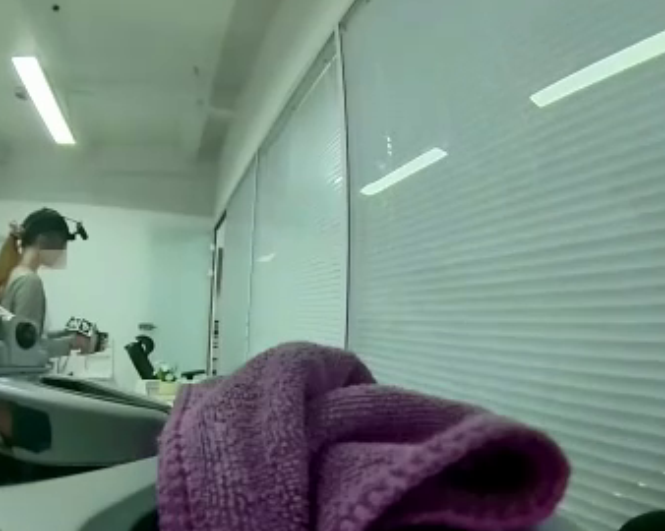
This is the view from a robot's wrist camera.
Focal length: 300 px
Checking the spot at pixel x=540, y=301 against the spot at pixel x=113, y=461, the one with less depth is the spot at pixel x=113, y=461.
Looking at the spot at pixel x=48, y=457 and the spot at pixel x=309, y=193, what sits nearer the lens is the spot at pixel x=48, y=457.
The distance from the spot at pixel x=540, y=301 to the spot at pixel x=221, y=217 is 3568 mm.
